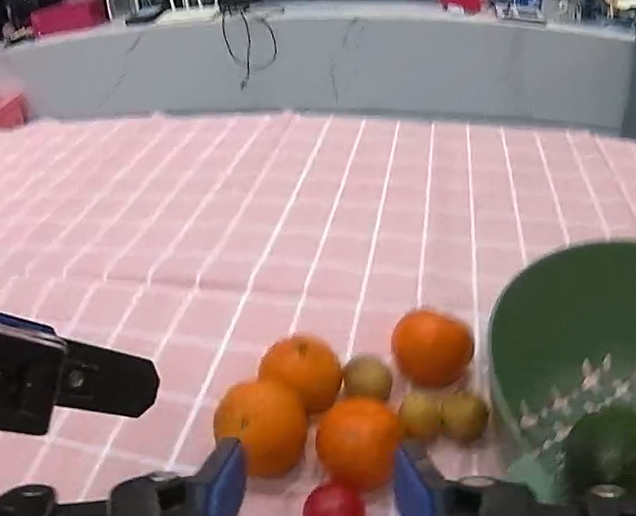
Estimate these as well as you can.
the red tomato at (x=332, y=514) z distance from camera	23.9 centimeters
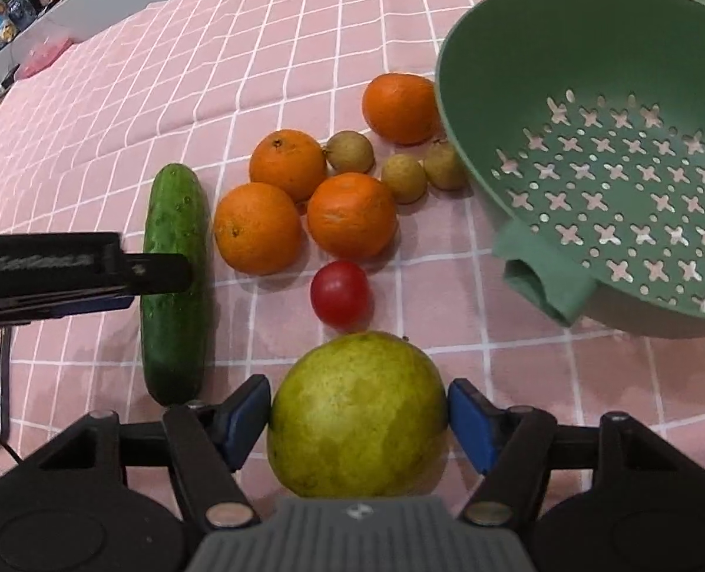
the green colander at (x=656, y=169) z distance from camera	20.2 centimeters
